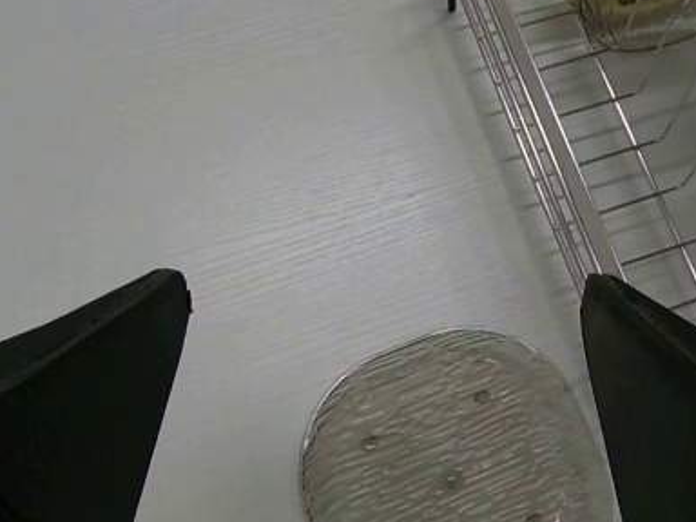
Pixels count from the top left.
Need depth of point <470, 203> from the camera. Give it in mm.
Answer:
Roughly 400 millimeters
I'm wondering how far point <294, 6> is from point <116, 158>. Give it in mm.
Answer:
Roughly 139 millimeters
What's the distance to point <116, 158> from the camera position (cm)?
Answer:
Roughly 40.0 centimeters
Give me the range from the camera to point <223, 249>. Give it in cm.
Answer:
Roughly 39.0 centimeters
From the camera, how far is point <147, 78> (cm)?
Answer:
Roughly 41.2 centimeters
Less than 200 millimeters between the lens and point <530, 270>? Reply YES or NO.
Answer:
NO
